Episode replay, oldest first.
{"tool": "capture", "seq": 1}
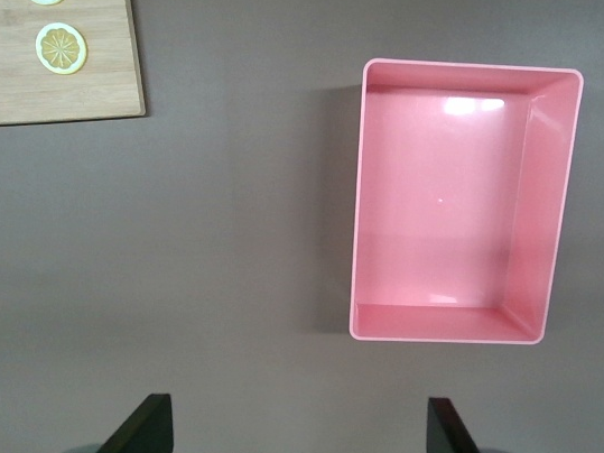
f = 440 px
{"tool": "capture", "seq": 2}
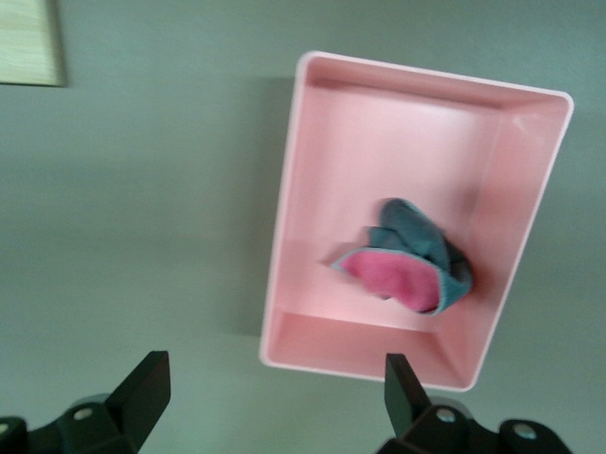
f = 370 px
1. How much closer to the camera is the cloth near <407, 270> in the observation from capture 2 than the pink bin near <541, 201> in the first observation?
0.134 m
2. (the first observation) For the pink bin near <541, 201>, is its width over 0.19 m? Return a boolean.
true
